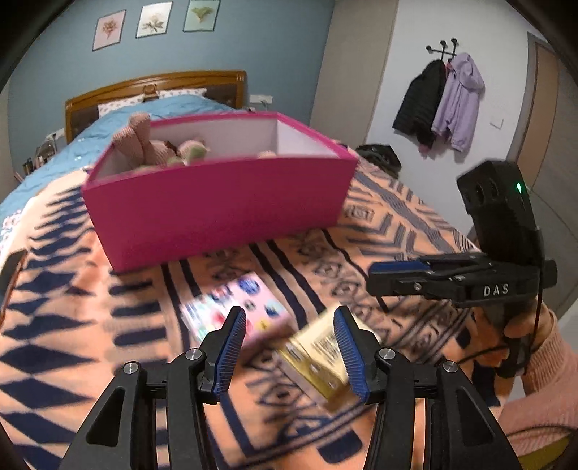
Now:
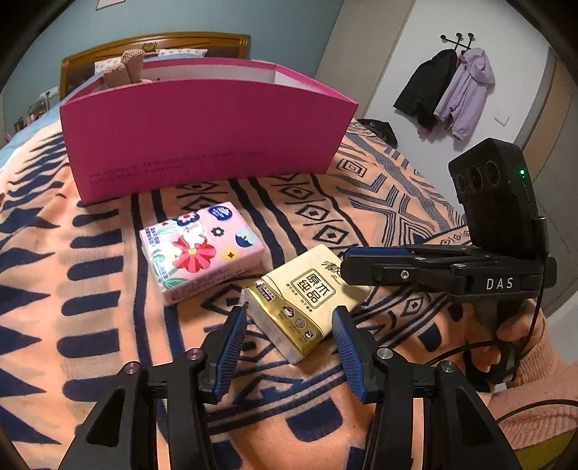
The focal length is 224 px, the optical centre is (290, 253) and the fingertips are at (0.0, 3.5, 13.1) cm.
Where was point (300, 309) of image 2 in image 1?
[324, 365]
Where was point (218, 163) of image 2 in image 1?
[237, 230]
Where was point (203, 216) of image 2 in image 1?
[235, 292]
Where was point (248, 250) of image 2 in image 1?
[277, 320]
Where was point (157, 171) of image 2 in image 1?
[182, 242]
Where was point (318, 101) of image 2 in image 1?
[321, 164]
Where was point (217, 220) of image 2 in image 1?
[248, 296]
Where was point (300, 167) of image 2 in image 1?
[312, 224]
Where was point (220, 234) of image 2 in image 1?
[253, 309]
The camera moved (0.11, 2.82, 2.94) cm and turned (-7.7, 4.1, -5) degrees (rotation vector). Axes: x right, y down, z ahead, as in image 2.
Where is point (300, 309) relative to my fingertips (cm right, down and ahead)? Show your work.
Same point in image 1: (324, 365)
Lens distortion: too large to triangulate
Depth ~ 12.4 cm
Right of the camera = (x - centre x) * depth / focal length = (300 - 290) * 12.4 / 224 = 0.6 cm
Down from the camera = (y - centre y) * depth / focal length = (309 - 253) * 12.4 / 224 = 3.1 cm
Offset = (right, down, depth) - fingertips = (0.6, 3.1, 12.4) - (0.0, 3.5, 13.1) = (0.6, -0.4, -0.7) cm
Would closing now pinch that exact spot? yes
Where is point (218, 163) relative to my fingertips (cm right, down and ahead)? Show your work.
Same point in image 1: (237, 230)
Lens distortion: too large to triangulate
Depth ~ 19.5 cm
Right of the camera ~ -7.0 cm
Down from the camera ~ -8.7 cm
Offset = (right, down, depth) - fingertips = (-7.0, -8.7, 19.5) - (0.0, 3.5, 13.1) = (-7.0, -12.2, 6.4) cm
Would closing now pinch that exact spot? no
